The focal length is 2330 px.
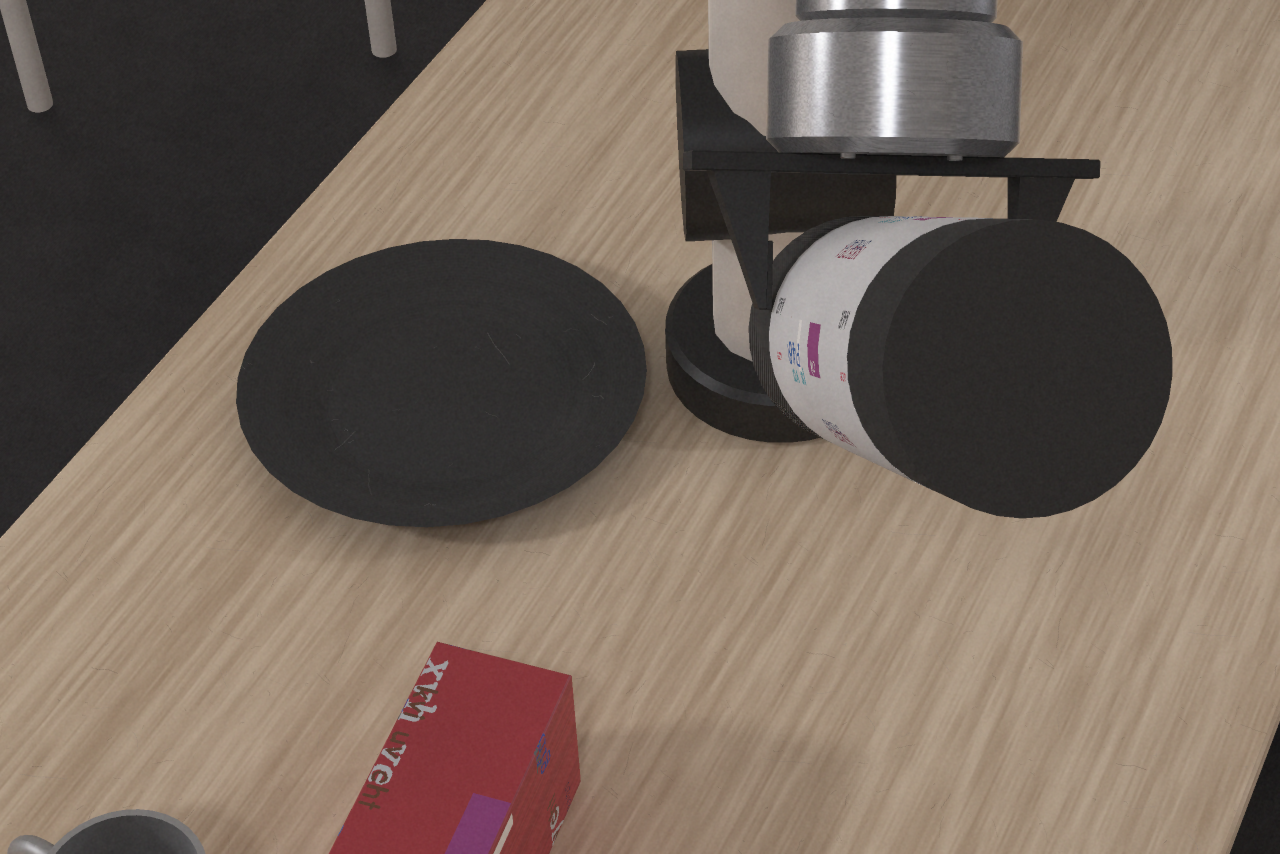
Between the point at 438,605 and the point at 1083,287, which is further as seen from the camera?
the point at 438,605

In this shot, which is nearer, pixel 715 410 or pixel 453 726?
pixel 453 726

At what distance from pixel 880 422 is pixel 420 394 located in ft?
2.20

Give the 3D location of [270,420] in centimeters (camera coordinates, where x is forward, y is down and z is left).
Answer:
(121.8, -0.3, 19.4)

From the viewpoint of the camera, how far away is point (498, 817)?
962 mm

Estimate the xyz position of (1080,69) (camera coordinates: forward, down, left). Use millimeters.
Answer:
(1431, -220, -271)

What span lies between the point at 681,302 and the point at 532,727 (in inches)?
12.76

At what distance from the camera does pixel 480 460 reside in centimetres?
121.0

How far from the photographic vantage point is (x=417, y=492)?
3.901ft

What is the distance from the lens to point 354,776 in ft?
3.53

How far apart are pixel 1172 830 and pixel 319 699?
40.0 centimetres

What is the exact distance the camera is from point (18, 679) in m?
1.12

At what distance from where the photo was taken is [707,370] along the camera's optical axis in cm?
120.7

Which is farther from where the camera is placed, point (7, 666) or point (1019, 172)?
point (7, 666)

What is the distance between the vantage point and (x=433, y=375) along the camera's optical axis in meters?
1.25

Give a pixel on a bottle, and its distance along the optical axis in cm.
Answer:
[969,355], 58.7 cm

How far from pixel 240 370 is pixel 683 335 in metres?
0.24

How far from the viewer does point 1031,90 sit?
1418mm
